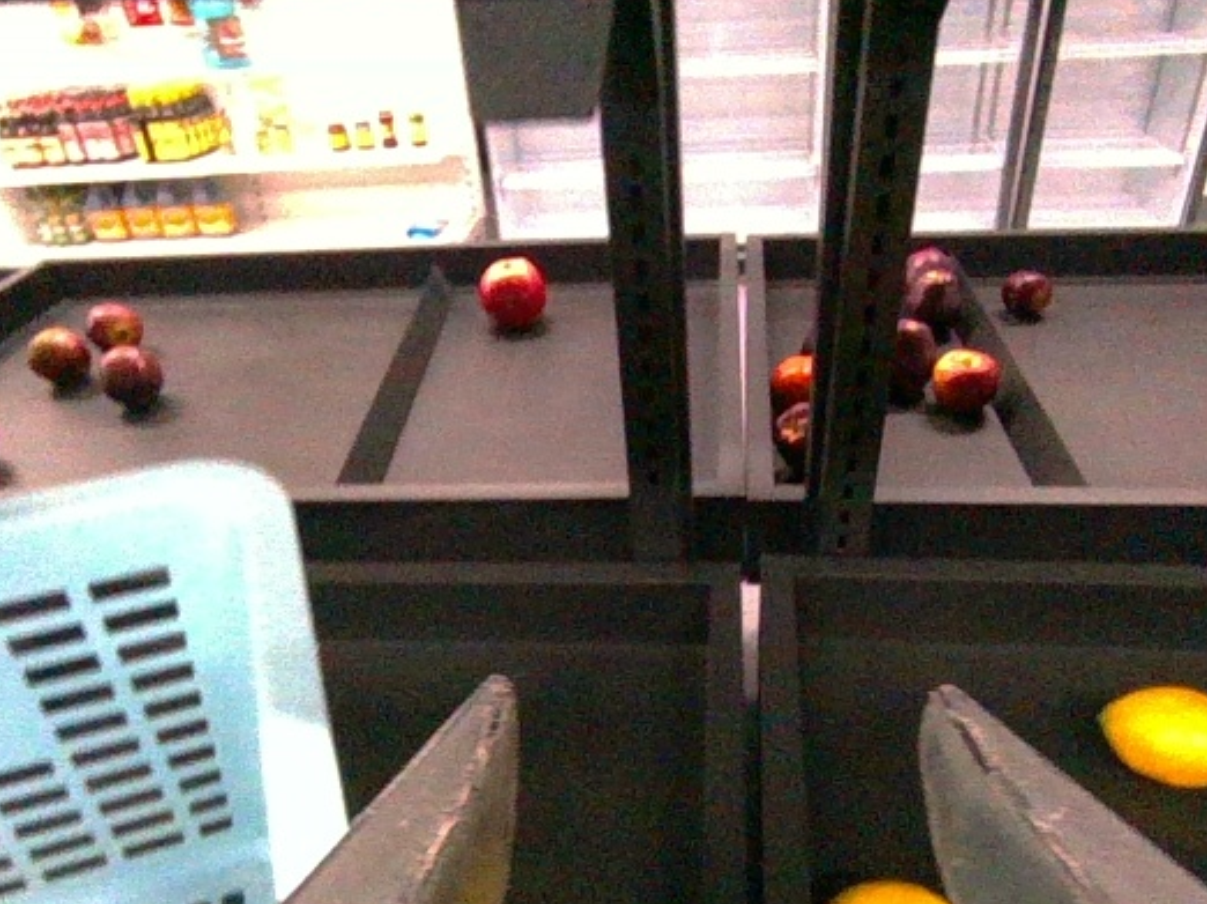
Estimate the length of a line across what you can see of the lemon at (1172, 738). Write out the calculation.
Physical size ~ 7.1 cm
Opposite edges: (1154, 777), (1197, 690)
Size in pixels = sqrt((1197 - 1154)**2 + (777 - 690)**2) = 97 px
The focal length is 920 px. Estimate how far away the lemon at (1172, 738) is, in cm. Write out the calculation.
Depth = focal length * physical size / size in pixels = 920 * 7.1 / 97 = 67.3 cm
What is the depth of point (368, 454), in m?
1.030
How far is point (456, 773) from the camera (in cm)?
8.0
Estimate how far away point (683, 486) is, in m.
0.774
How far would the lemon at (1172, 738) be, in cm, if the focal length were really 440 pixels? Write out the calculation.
Depth = focal length * physical size / size in pixels = 440 * 7.1 / 97 = 32.2 cm
